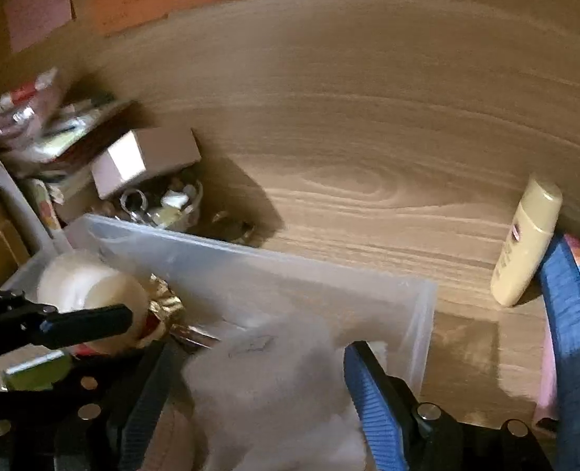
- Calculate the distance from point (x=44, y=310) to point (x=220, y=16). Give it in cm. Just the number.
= 23.4
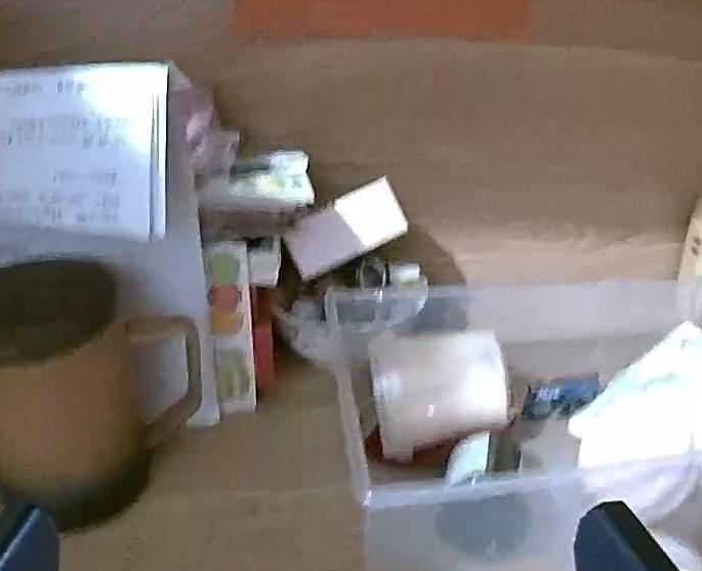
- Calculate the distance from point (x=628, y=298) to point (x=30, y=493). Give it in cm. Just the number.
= 36.2
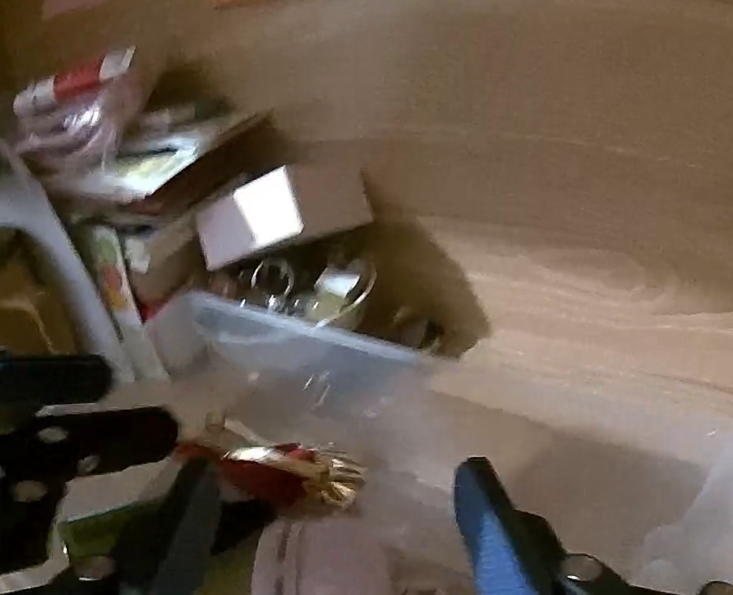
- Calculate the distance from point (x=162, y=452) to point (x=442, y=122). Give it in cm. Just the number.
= 20.8
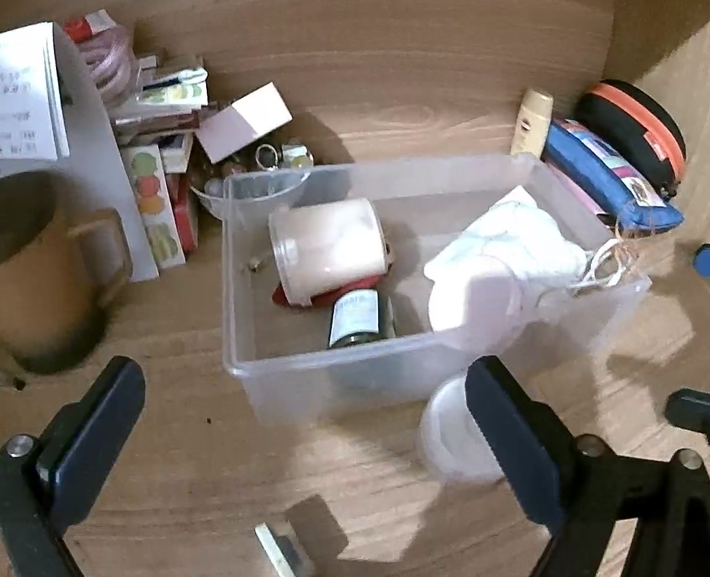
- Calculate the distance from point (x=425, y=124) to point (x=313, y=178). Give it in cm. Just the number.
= 18.9
